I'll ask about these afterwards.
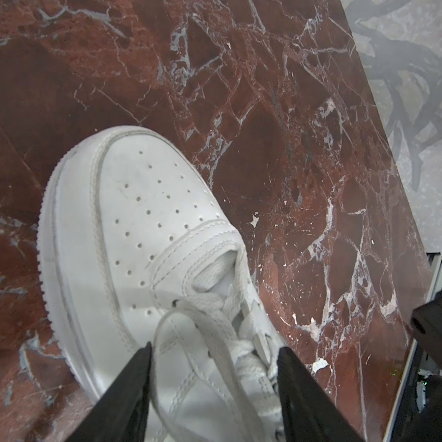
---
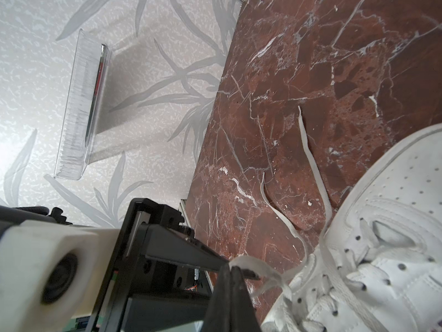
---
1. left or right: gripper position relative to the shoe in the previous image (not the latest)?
Right.
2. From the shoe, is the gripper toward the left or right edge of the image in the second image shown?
Left.
